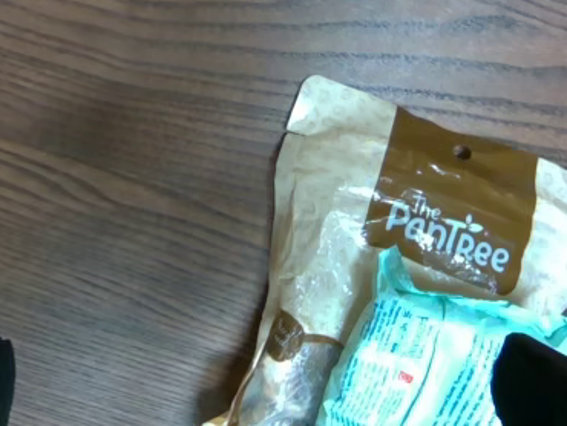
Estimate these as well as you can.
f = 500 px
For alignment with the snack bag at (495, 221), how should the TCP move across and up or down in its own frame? right: 10.7cm, down: 3.5cm
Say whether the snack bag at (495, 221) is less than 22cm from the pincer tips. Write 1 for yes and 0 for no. 1
